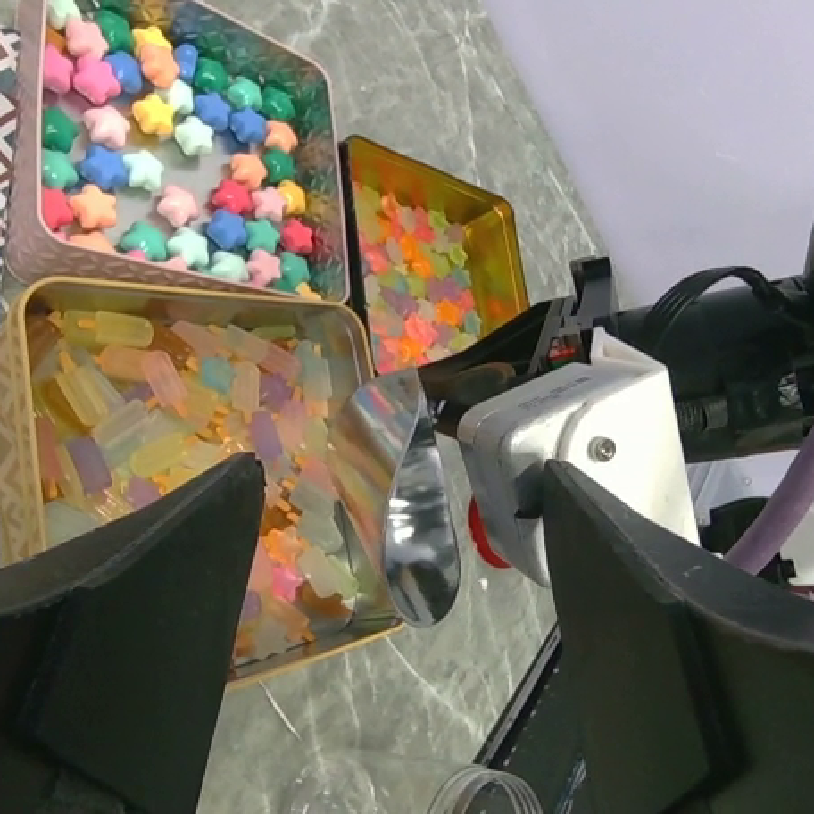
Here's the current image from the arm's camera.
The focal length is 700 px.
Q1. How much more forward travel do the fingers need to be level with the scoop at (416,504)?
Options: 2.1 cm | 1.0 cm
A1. 1.0 cm

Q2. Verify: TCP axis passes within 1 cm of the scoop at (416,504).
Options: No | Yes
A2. No

